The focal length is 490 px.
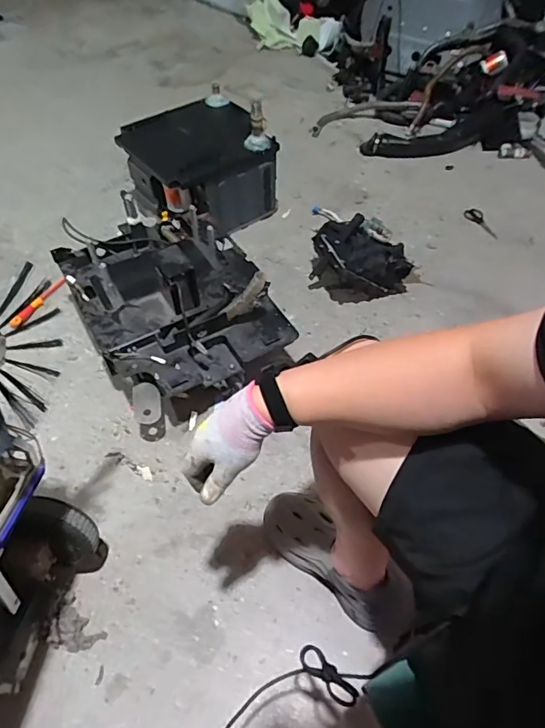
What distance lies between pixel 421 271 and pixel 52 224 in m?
1.14

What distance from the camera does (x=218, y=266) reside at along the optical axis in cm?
120.1

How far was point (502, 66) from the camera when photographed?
197.8cm

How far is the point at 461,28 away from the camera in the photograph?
79.68 inches

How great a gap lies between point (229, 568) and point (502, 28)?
7.747 ft

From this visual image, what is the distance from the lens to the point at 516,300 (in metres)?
1.35

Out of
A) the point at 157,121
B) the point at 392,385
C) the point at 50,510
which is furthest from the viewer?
the point at 157,121

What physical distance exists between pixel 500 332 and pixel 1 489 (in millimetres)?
675

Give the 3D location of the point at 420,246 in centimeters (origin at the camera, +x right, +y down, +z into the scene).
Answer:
(45.4, -36.3, 149.9)

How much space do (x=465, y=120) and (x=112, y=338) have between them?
5.276 ft

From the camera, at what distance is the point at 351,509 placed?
712 millimetres

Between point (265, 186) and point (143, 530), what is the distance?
1023mm

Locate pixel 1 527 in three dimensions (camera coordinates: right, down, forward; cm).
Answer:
(-35.0, 21.1, 62.9)

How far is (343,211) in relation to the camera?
1608mm

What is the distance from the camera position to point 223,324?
1.10 metres

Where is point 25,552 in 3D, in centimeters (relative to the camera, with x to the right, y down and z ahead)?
(-41.2, 31.4, 81.3)

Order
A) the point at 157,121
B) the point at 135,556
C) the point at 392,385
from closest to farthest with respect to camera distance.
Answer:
1. the point at 392,385
2. the point at 135,556
3. the point at 157,121

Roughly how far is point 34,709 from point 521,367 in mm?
909

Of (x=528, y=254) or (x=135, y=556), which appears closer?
(x=135, y=556)

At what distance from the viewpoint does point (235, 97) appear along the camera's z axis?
194.0 centimetres

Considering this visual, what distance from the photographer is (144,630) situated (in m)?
0.87

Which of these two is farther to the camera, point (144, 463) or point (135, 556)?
point (144, 463)

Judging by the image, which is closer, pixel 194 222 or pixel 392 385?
pixel 392 385
